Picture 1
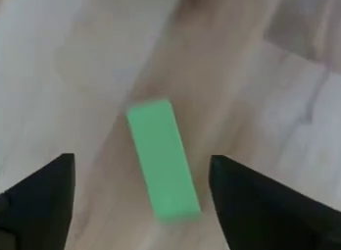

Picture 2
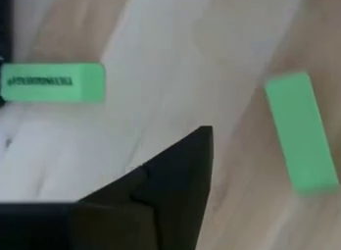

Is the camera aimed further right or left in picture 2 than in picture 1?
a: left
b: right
a
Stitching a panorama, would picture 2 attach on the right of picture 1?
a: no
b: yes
a
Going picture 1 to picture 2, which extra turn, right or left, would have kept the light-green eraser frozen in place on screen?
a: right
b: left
a
